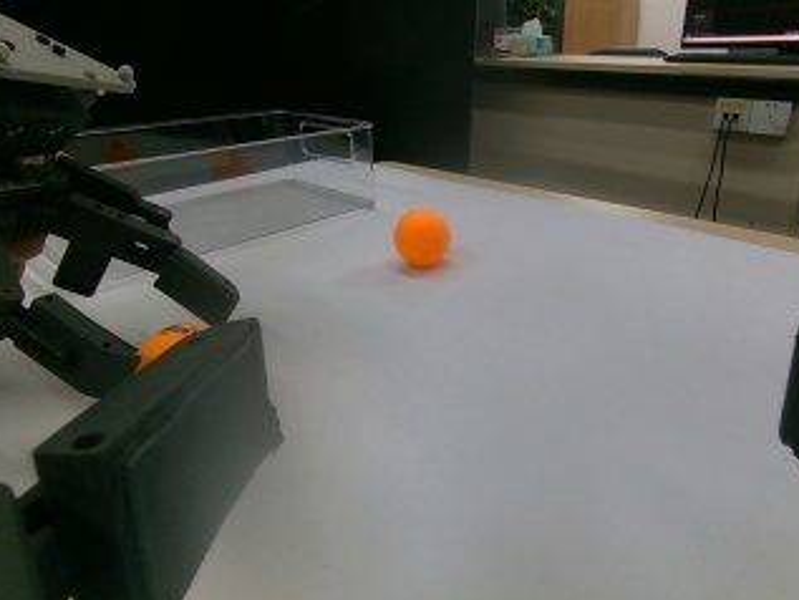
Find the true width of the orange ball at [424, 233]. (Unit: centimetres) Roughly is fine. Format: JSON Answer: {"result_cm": 4}
